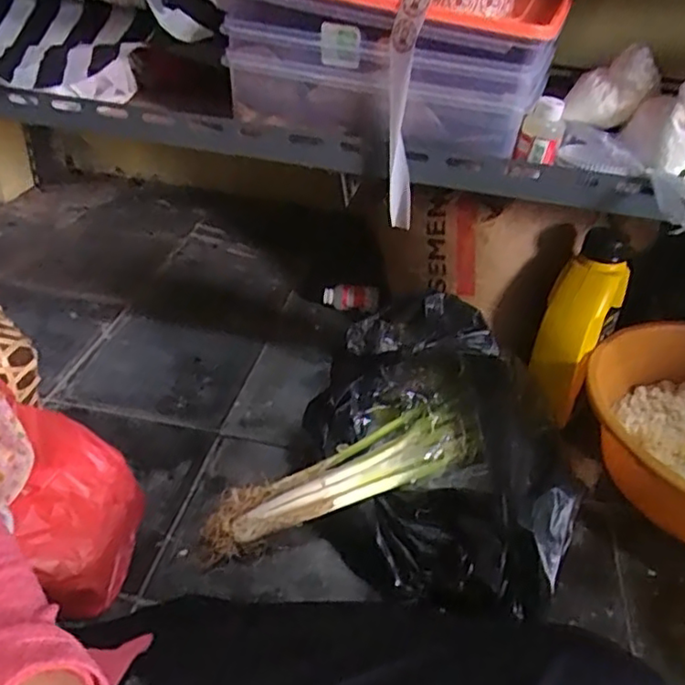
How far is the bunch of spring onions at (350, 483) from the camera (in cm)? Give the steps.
Edge pixels: (200, 536), (465, 425)
Actual span ≈ 24.7 cm
Apparent span = √((465 - 200)² + (536 - 425)²) = 287 px
Focal length ≈ 650 px
Distance from the camera = focal length · actual span / apparent span = 650 · 24.7 / 287 = 55.9 cm
